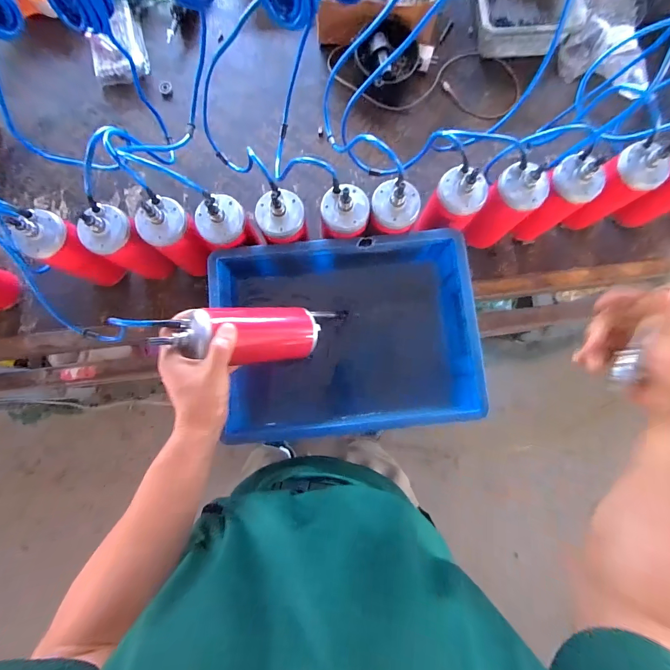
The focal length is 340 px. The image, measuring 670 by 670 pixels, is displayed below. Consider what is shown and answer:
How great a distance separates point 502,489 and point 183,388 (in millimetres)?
1321

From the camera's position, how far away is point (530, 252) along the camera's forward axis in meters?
0.681

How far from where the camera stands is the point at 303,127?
2.333ft

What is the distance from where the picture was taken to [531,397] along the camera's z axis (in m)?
1.290

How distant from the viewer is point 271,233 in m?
0.512

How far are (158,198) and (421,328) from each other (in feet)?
1.525

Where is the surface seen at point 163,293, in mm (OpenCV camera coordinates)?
(-340, -82, 683)

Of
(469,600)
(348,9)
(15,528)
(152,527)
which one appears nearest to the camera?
(469,600)

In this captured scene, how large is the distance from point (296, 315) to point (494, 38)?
711 mm

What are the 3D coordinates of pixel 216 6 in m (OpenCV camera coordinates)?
(-0.251, -0.696, 0.729)

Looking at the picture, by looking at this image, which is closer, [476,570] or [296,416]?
[296,416]

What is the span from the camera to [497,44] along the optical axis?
0.703 metres

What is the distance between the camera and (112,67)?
689 millimetres

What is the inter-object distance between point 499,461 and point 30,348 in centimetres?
143.0

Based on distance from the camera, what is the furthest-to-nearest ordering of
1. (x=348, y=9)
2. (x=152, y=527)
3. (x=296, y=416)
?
(x=348, y=9)
(x=296, y=416)
(x=152, y=527)

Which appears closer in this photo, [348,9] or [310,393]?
[310,393]

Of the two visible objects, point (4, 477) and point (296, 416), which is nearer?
point (296, 416)

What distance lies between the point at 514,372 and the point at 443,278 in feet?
3.155

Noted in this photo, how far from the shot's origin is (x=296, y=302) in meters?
0.600

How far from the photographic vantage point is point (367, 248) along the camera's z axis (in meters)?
0.540

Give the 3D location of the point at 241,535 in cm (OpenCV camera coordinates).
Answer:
(-9.4, 20.2, 34.6)

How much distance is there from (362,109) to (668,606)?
0.875 m

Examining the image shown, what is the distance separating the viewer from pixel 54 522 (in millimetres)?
1294
